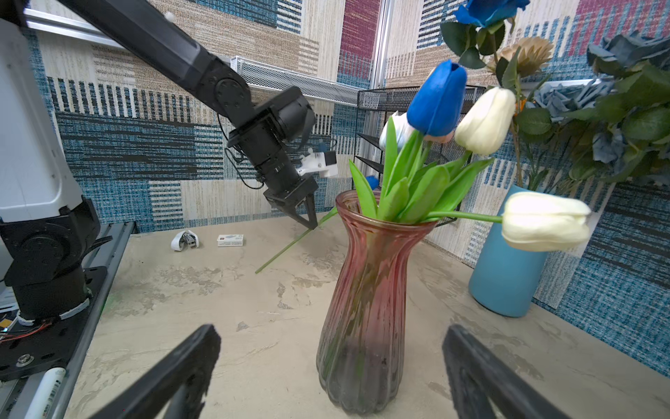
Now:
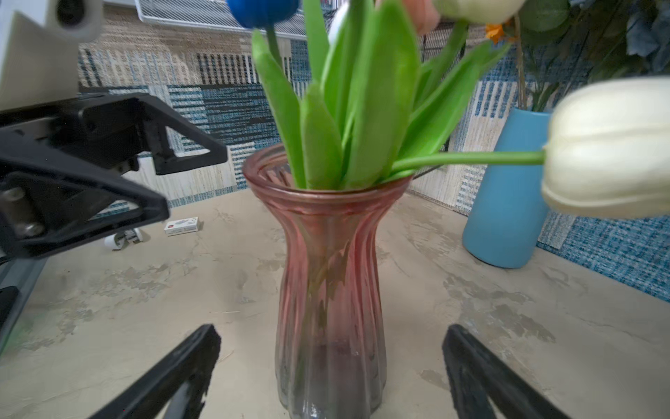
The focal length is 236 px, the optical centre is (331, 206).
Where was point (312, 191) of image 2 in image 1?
[381, 220]
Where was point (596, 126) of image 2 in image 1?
[520, 209]
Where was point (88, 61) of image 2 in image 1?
[185, 104]
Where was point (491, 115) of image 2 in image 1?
[498, 185]
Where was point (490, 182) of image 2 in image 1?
[493, 241]
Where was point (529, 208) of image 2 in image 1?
[524, 264]
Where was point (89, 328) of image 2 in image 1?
[164, 307]
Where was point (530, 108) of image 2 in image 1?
[526, 185]
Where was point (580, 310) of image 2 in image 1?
[568, 360]
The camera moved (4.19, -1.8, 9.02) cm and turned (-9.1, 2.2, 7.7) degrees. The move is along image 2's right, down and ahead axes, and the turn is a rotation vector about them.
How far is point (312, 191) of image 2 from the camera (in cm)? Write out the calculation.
In image 1: (381, 220)
Lens distortion: small
Without the rotation = (381, 220) rotated by (9.1, -2.2, -7.7) degrees = (371, 176)
Disparity in x = 371 − 312 = 59 px
Pixels from centre = 371 − 331 = 40 px
Depth = (focal length × move right − pixels from centre × move ahead) / disparity = (236 × 4.19 − 40 × 9.02) / 59 = (988.84 − 360.8) / 59 = 628.04 / 59 = 10.6 cm
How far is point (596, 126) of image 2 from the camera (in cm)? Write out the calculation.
In image 1: (520, 209)
Lens distortion: small
Without the rotation = (520, 209) rotated by (9.1, -2.2, -7.7) degrees = (505, 147)
Disparity in x = 505 − 596 = -91 px
Pixels from centre = 505 − 331 = 174 px
Depth = (focal length × move right − pixels from centre × move ahead) / disparity = (236 × 4.19 − 174 × 9.02) / (-91) = (988.84 − 1569.48) / (-91) = -580.64 / (-91) = 6.4 cm
